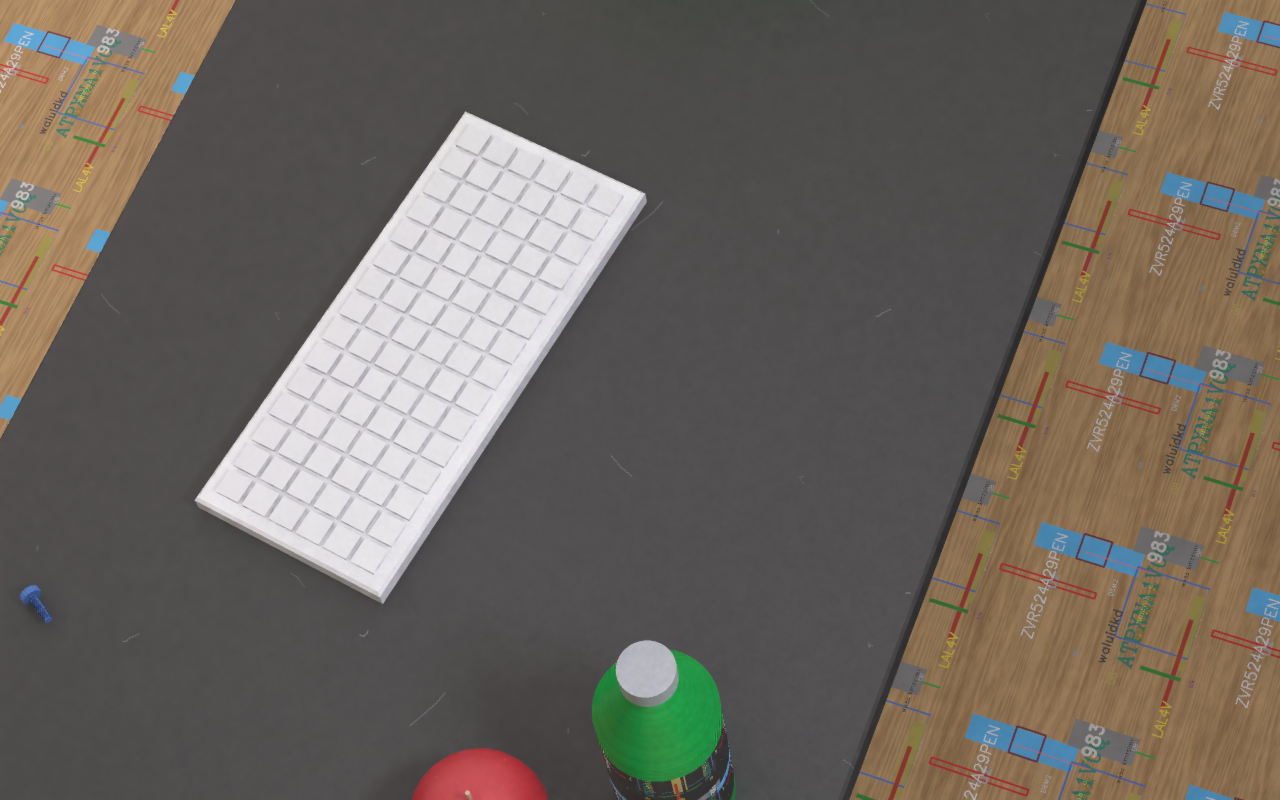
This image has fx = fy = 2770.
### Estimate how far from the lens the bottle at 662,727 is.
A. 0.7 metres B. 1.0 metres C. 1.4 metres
C.

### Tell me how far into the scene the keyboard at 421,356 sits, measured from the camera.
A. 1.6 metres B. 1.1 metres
A.

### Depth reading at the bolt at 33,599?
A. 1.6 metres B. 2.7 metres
A.

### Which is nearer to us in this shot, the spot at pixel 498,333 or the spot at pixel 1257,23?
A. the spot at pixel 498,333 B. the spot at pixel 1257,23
A.

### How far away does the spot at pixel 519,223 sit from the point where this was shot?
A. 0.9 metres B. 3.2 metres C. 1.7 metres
C.

